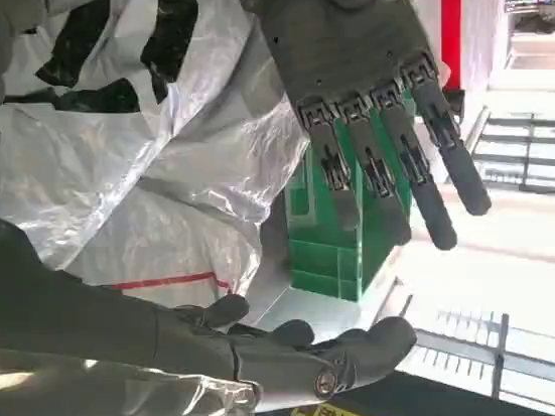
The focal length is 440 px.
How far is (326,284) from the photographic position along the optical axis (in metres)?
0.583

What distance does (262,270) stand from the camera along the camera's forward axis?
506mm

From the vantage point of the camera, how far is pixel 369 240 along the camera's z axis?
2.175 feet

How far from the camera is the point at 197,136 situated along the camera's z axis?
341mm

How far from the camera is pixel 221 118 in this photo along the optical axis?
352 mm

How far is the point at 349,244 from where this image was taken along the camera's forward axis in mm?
546
